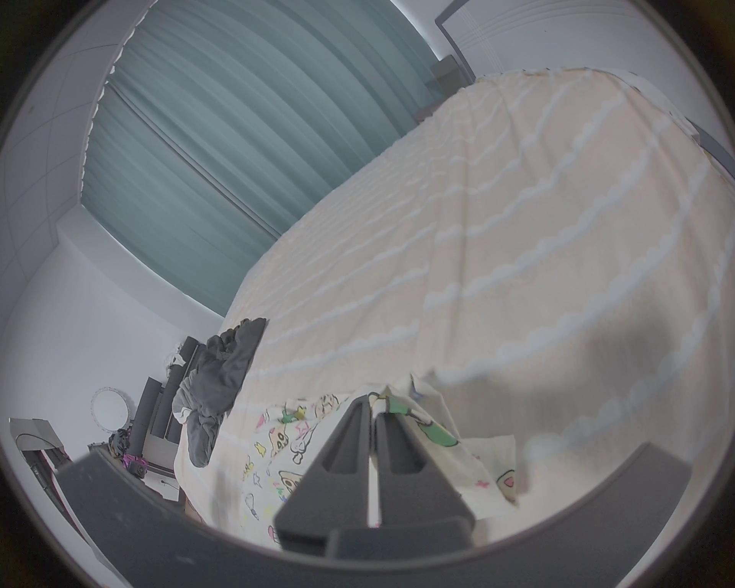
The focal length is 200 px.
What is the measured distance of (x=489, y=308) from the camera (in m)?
0.170

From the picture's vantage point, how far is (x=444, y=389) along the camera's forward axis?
156mm

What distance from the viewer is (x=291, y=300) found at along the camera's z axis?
19.48 inches

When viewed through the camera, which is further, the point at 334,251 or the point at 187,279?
the point at 187,279

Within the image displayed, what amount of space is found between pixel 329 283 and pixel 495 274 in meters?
0.311

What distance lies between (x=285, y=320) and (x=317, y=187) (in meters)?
1.260

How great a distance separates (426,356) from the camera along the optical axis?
183 mm

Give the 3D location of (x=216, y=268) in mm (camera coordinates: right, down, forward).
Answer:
(-1570, -272, 1761)

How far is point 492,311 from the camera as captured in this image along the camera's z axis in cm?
16.7

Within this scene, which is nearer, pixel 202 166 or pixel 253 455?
pixel 253 455

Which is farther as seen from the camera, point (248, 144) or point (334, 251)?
point (248, 144)

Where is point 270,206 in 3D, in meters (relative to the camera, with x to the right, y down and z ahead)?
(-0.775, -0.703, 1.419)

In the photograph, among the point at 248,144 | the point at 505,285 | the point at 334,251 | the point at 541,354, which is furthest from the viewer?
the point at 248,144

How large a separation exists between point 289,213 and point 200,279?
4.589 ft

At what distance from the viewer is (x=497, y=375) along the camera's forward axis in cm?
13.6

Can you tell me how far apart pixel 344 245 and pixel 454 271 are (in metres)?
0.317

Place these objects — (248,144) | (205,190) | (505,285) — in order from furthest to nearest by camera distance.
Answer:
(205,190) > (248,144) > (505,285)

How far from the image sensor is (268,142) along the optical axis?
1070 mm

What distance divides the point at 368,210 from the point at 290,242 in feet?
1.956

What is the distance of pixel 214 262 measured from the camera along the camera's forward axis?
1705 mm

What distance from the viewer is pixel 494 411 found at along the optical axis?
0.403 feet

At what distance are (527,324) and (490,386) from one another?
0.061 metres

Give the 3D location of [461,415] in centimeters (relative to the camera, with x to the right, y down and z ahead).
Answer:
(7.6, 9.8, 13.6)
